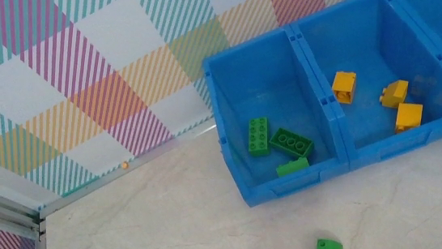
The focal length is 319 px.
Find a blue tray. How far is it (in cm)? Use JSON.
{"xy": [244, 186], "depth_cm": 43.0}
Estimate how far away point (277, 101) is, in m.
0.57
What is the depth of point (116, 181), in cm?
60.0
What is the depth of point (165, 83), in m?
0.54
